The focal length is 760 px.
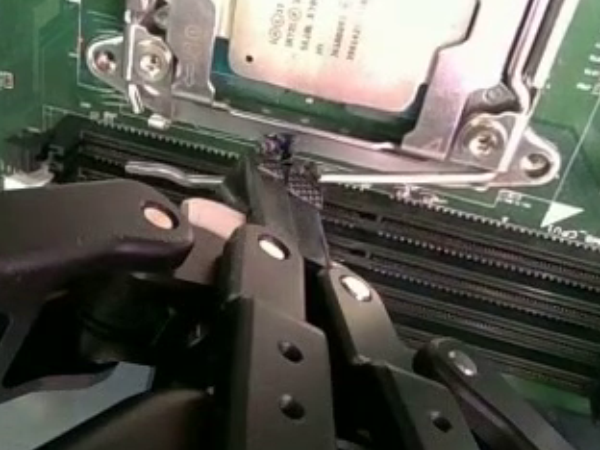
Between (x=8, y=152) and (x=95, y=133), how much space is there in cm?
2.0

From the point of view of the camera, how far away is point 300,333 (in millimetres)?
99

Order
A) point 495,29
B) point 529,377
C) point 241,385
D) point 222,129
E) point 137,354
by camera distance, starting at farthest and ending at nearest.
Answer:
point 529,377, point 222,129, point 495,29, point 137,354, point 241,385

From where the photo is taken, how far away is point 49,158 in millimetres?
167

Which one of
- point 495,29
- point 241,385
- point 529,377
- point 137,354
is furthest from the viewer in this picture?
point 529,377

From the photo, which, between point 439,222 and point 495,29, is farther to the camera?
point 439,222

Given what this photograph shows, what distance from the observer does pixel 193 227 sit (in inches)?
4.76

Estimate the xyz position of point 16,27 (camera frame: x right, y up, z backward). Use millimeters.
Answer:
(-64, 45, -166)

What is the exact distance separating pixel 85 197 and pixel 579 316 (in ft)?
0.397

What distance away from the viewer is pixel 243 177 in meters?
0.144

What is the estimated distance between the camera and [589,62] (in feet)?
0.491

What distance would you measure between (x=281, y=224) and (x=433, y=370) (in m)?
0.035

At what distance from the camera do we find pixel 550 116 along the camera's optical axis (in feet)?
0.514

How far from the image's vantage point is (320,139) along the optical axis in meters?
0.166

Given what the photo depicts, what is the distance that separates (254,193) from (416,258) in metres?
0.055

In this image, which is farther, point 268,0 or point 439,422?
point 268,0

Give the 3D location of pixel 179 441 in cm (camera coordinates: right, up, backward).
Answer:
(-1.3, -2.3, -8.0)

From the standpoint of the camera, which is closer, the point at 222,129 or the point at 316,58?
the point at 316,58

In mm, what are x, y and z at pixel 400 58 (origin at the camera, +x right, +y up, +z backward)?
(19, 31, -148)

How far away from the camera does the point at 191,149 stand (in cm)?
17.4

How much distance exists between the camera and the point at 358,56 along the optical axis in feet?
0.486
